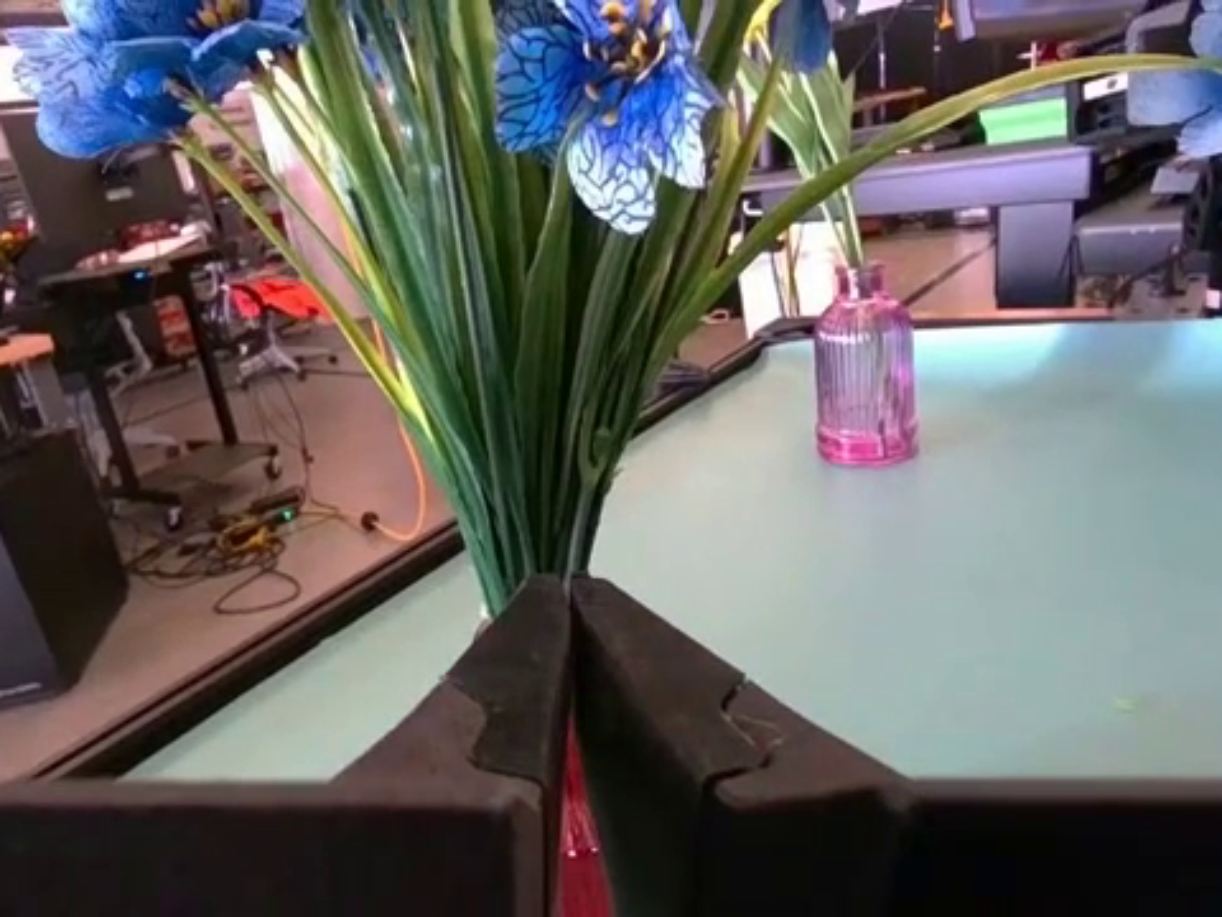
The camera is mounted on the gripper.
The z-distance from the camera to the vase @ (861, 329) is 52.7 centimeters.
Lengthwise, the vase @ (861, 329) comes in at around 12.8 centimeters.
